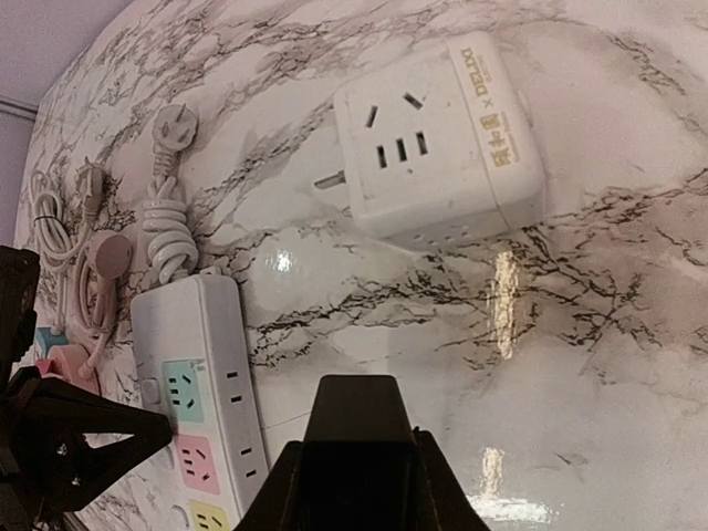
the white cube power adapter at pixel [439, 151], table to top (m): 0.06
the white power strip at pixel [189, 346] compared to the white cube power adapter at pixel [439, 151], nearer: white cube power adapter
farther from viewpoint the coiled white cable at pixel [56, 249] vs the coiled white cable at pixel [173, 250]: coiled white cable at pixel [56, 249]
